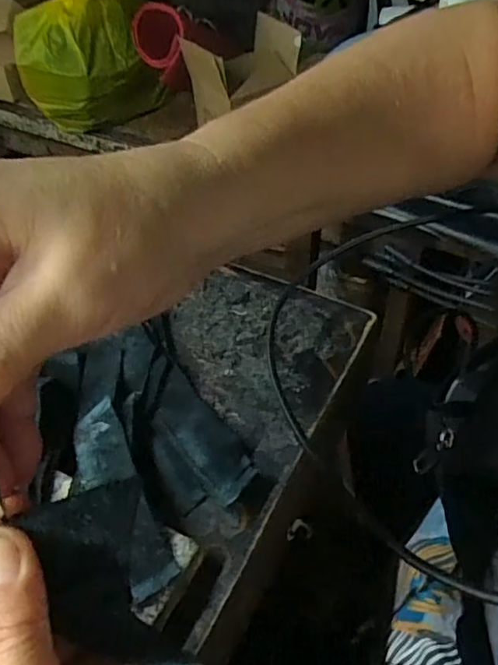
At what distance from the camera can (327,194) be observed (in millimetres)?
236

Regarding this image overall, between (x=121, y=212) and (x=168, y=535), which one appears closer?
(x=121, y=212)

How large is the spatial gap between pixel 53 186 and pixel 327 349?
258 millimetres

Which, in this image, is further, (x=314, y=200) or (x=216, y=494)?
(x=216, y=494)

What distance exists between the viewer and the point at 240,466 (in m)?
0.326

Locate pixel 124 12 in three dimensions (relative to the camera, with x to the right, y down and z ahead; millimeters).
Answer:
(-230, -589, 1082)

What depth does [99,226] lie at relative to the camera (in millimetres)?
154

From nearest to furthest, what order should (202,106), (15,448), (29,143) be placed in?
(15,448), (202,106), (29,143)

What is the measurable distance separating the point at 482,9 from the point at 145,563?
31.1cm

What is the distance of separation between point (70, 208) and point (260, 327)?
0.841 ft

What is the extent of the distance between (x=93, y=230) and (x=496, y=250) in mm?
556

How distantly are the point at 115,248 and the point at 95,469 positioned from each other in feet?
0.630

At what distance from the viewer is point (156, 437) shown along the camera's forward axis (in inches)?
13.53

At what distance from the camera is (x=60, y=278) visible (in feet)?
0.483

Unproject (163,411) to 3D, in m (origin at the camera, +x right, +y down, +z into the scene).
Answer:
(-0.053, 0.049, 0.353)

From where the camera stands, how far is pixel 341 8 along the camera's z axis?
1.928 meters

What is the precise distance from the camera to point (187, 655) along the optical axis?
270mm

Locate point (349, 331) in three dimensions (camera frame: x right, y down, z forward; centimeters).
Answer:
(6.8, 0.0, 38.9)

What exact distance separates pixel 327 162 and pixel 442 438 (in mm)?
200

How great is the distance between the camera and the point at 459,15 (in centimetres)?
27.5

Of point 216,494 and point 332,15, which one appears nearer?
point 216,494

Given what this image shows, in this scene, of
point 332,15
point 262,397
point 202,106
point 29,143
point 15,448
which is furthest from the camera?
point 332,15

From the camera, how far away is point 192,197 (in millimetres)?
174
